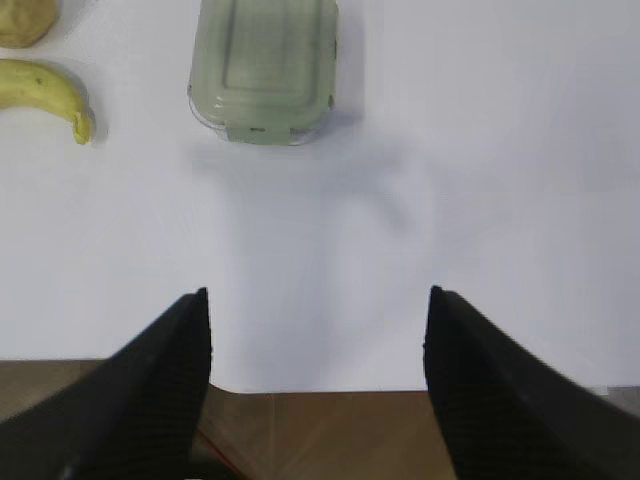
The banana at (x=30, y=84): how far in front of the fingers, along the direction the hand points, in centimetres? 29.1 centimetres
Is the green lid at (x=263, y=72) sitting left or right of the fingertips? left
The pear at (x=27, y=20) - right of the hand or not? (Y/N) N
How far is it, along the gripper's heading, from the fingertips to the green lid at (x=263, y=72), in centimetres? 26.6 centimetres
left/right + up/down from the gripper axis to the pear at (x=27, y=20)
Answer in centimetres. left by 22.6 centimetres, up by 5.6 centimetres
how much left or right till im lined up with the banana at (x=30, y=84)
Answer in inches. left by 8.4 inches
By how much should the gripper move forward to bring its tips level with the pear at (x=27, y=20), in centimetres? 33.4 centimetres
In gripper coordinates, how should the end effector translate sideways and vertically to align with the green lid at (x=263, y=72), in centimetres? left by 3.4 centimetres, up by 2.5 centimetres
